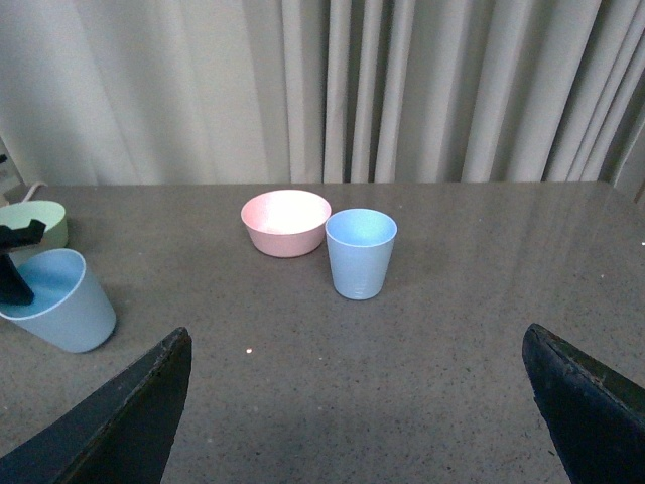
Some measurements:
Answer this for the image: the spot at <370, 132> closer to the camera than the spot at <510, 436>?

nope

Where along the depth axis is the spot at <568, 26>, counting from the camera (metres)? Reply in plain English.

0.563 metres.

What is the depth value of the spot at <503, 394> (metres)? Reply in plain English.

The camera is 0.352 metres from the spot at <503, 394>.

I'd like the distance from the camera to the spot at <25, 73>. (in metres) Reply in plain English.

I'd estimate 0.630 metres.

